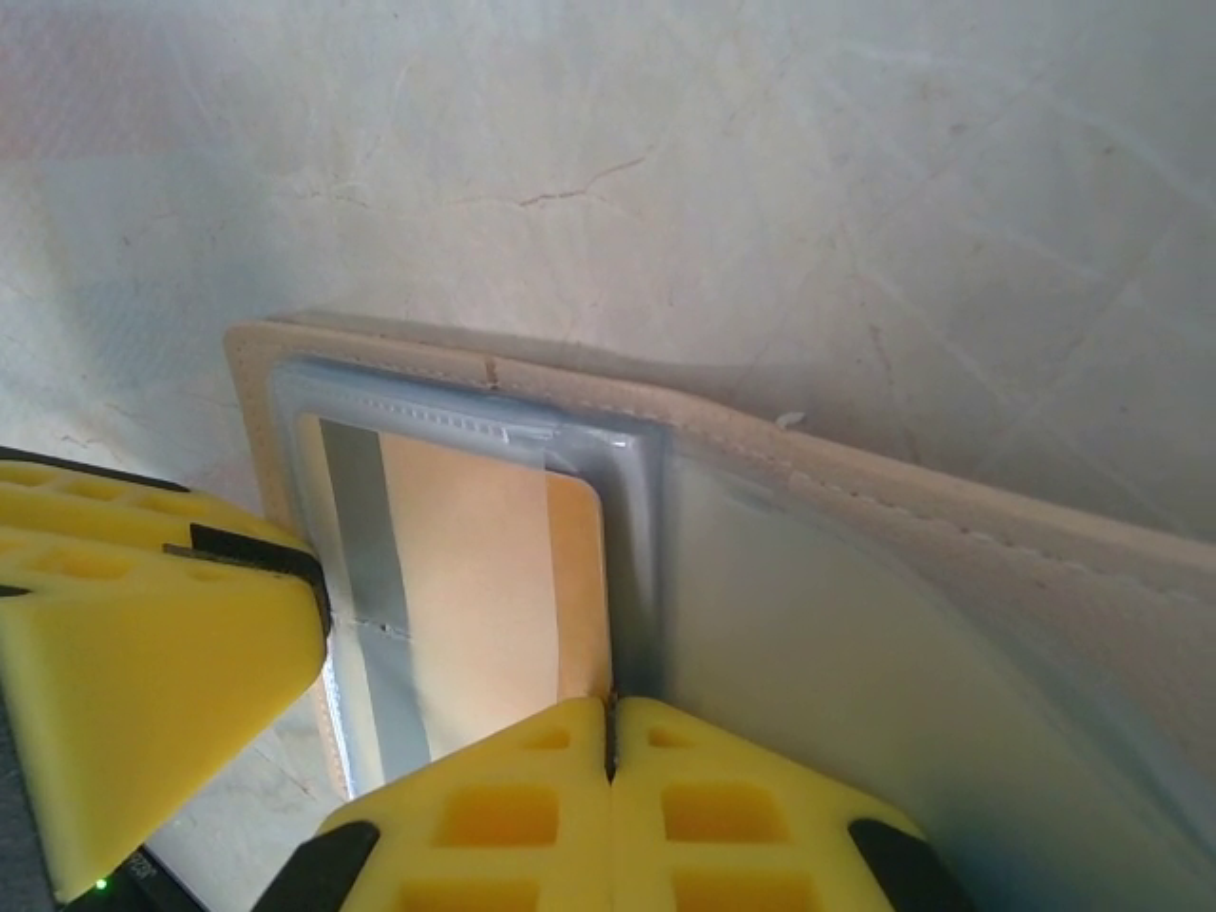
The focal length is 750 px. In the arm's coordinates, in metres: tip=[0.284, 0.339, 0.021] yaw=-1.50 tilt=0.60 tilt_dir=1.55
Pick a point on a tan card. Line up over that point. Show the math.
Tan card: at (491, 589)
Where the gripper would land: (643, 704)
Gap right in the picture ≈ -0.025 m
Gap up in the picture ≈ 0.010 m
Picture right, in the arm's axes = (cos(yaw), sin(yaw)) = (cos(-1.50), sin(-1.50)) = (0.071, -0.997)
Picture up, in the arm's axes = (-sin(yaw), cos(yaw)) = (0.997, 0.071)
Move = gap right * picture right + gap up * picture up = -0.025 * (0.071, -0.997) + 0.010 * (0.997, 0.071) = (0.008, 0.026) m
Goal = tip + move = (0.284, 0.339) + (0.008, 0.026) = (0.292, 0.365) m
Distance to move = sqrt(0.008^2 + 0.026^2) = 0.027 m
Lined up to begin with (within 0.02 m)? 0.027 >= 0.02, so no
